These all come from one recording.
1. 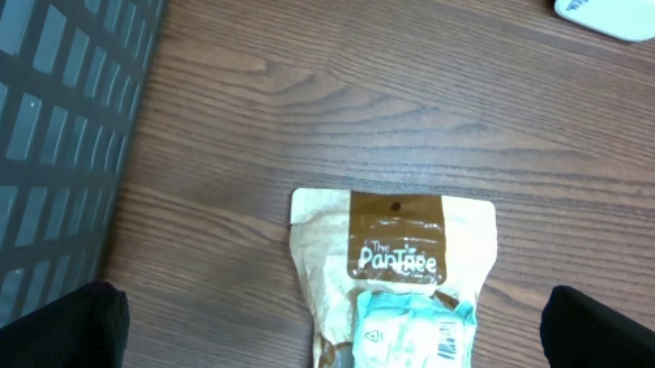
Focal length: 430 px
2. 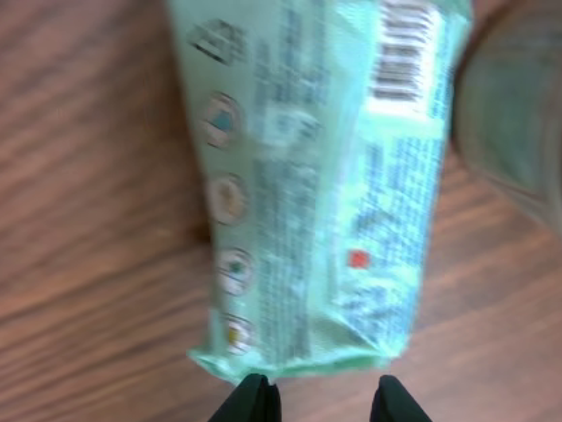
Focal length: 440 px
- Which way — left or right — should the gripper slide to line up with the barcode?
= right
